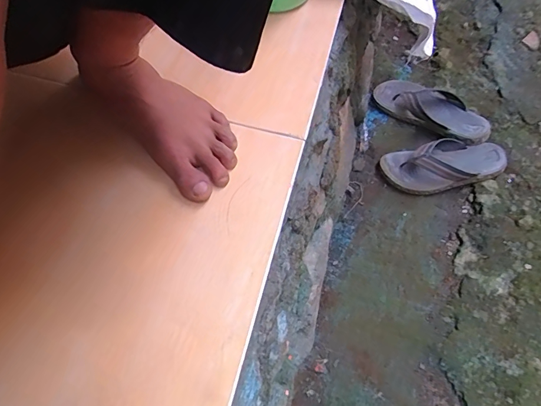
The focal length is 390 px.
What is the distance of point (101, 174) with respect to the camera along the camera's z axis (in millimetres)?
444

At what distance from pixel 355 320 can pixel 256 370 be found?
0.446 m

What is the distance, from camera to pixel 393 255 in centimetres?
84.7

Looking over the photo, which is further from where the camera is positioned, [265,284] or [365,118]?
[365,118]

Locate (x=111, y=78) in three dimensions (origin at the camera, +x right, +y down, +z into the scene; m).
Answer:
(-0.165, -0.129, 0.408)

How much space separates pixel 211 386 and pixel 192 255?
0.407 ft

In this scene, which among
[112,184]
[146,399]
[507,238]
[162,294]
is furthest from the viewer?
[507,238]

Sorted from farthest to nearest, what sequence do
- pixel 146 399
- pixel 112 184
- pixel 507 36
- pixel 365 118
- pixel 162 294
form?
pixel 507 36 → pixel 365 118 → pixel 112 184 → pixel 162 294 → pixel 146 399

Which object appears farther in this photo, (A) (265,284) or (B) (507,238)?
(B) (507,238)

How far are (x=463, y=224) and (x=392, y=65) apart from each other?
48.8 centimetres

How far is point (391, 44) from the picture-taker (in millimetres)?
1148

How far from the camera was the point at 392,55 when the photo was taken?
3.665 feet

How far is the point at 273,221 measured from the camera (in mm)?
422

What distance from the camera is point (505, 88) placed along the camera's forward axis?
1039 mm

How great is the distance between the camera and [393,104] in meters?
1.012

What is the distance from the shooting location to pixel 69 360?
359 mm

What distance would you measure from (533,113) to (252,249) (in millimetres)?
957

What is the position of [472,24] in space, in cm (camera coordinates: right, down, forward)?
(59.3, -52.2, 115.1)

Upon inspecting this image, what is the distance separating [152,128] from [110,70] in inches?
2.75

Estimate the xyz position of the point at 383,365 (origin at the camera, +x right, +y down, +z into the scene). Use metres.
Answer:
(0.217, 0.312, 0.754)

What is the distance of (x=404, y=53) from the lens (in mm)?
1105

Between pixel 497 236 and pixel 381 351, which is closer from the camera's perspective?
pixel 381 351

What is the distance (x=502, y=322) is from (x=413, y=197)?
0.310 meters
